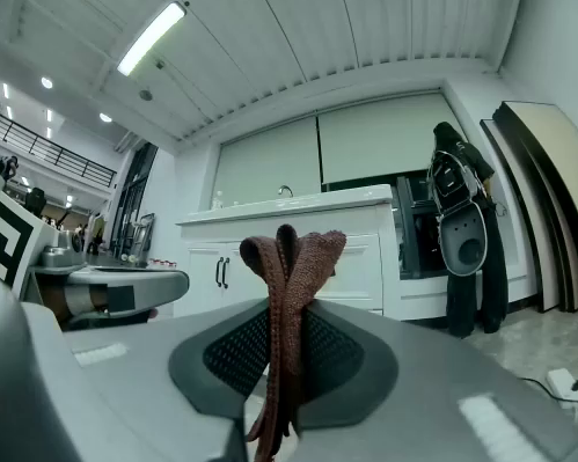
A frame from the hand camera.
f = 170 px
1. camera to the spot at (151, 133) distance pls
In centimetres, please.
264.0cm
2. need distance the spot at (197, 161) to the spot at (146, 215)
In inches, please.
68.8in
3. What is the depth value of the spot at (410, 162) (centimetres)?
154.7cm
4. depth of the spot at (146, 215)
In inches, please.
125.8in
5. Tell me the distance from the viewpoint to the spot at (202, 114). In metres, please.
2.545m
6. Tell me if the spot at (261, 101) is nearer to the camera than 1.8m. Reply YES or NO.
NO
